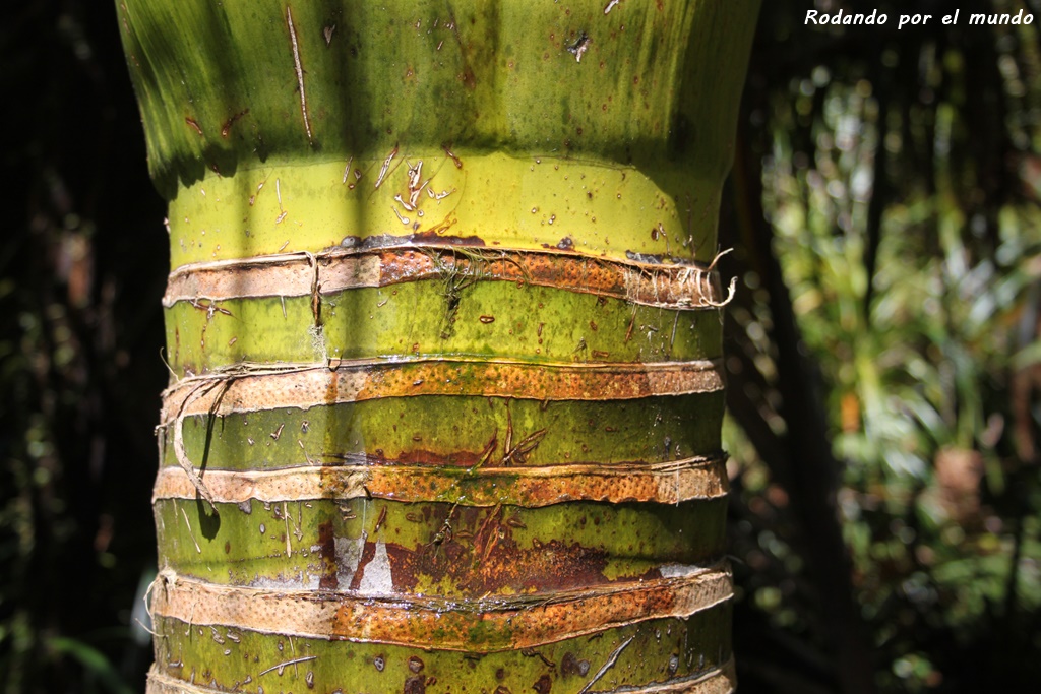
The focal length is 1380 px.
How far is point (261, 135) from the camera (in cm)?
42.4
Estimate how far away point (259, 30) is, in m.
0.415
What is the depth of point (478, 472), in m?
0.406
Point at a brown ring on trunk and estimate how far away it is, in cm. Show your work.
Pixel: (443, 614)
Opposite edges: (157, 614), (731, 593)
Apparent size = √((731 − 157)² + (614 − 593)²) = 574 px
Actual size ≈ 17.0 cm
Depth = focal length × actual size ÷ apparent size = 1380 × 17.0 ÷ 574 = 40.9 cm
